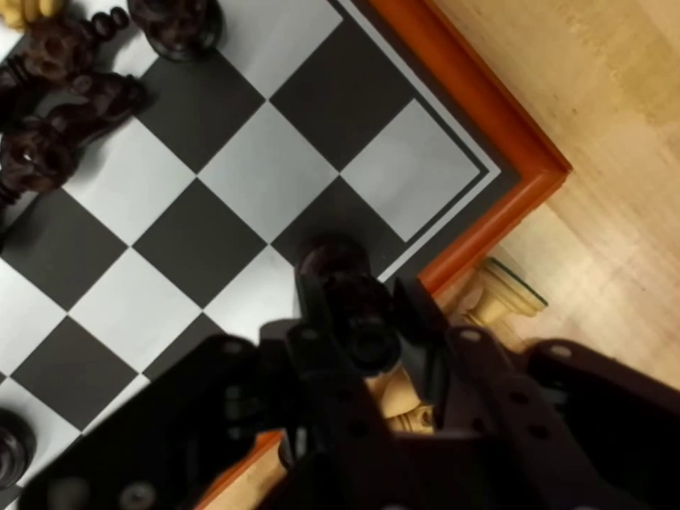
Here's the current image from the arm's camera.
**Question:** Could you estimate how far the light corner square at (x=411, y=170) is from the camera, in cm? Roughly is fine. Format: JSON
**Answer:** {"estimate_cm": 21}

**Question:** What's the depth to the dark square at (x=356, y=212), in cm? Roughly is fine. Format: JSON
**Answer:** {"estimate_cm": 21}

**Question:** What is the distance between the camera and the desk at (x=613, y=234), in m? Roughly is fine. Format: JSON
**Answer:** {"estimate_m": 0.24}

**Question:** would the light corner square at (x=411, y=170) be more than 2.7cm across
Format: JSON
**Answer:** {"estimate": true}

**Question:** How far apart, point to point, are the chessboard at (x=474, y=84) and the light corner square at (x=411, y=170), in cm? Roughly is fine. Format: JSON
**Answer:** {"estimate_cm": 4}

